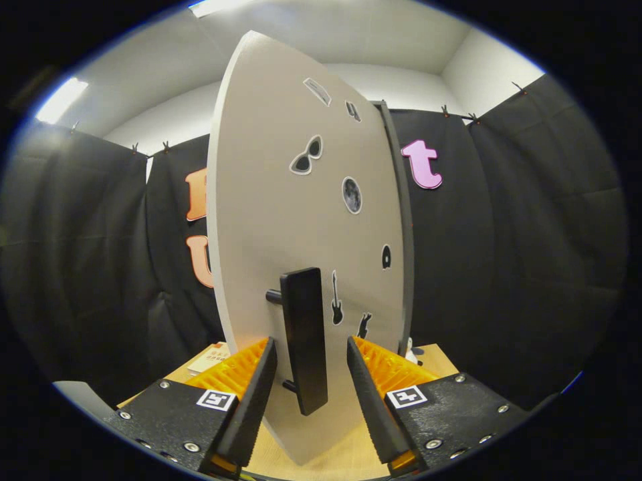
Q: What distance is the paper card located at (x=210, y=358) from the camera at?
A. 86.8 centimetres
B. 60.5 centimetres
A: B. 60.5 centimetres
Q: distance camera point (x=163, y=200)
A. 161.4 centimetres
B. 98.5 centimetres
A: B. 98.5 centimetres
Q: How far does point (x=438, y=220) lie from the point of view of this shot?
A. 203.3 centimetres
B. 100.2 centimetres
A: B. 100.2 centimetres
Q: What's the range from the camera to point (x=439, y=196)?
A. 55.3 centimetres
B. 100.0 centimetres
A: B. 100.0 centimetres
Q: How far into the scene is point (x=200, y=187), counting from the camera?
A. 36.2 centimetres
B. 60.2 centimetres
C. 100.2 centimetres
A: C. 100.2 centimetres
Q: What distance separates the paper card located at (x=210, y=358) from point (x=451, y=284)?
A. 115.4 centimetres
B. 63.8 centimetres
A: A. 115.4 centimetres
